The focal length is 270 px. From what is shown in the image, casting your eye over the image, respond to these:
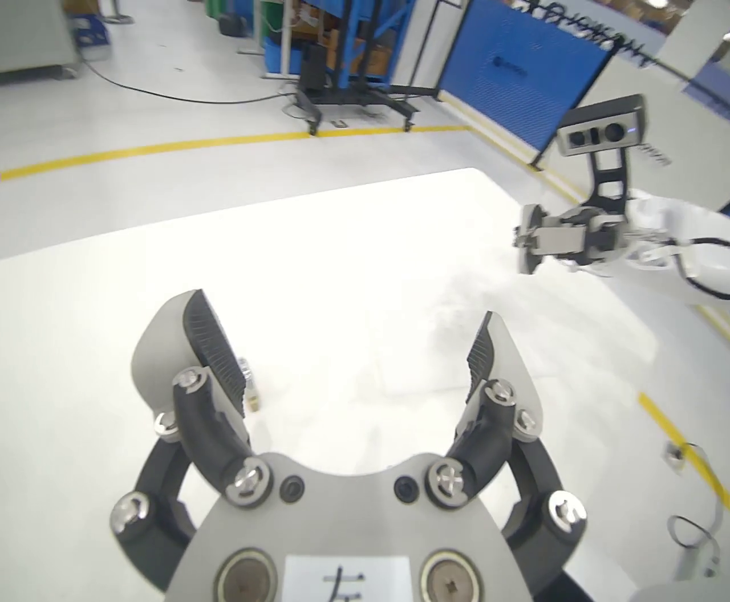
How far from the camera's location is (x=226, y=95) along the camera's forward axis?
2099 mm

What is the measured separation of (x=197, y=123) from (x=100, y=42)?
5.995 feet

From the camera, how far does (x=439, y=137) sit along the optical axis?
8.195 ft

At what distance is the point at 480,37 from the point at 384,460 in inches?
151.97

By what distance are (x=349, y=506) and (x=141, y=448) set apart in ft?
0.914

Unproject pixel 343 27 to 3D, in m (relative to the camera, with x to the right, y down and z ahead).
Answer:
(-0.084, -1.973, 1.850)

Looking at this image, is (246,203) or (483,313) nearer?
(483,313)

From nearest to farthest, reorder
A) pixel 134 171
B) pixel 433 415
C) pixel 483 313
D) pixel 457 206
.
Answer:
pixel 433 415, pixel 483 313, pixel 457 206, pixel 134 171

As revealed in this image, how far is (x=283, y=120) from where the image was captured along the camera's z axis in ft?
6.724

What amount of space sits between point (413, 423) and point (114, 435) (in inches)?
11.69

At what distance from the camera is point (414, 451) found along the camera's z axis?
293mm

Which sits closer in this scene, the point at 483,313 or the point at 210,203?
the point at 483,313

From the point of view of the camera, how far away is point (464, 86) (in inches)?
114.69

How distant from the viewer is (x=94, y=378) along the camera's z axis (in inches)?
10.01

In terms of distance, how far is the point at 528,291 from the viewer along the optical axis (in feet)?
1.594

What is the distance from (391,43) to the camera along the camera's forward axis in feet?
8.045

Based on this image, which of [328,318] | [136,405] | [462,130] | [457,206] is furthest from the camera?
[462,130]

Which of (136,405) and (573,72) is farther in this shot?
(573,72)

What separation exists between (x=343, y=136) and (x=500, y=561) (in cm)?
244.1

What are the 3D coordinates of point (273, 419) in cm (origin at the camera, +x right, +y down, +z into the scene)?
(-8.3, 12.1, 27.7)

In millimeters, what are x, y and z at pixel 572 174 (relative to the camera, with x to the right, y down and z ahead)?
(2059, -1194, 2454)

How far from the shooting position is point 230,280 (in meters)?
0.352

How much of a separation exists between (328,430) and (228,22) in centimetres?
452.3
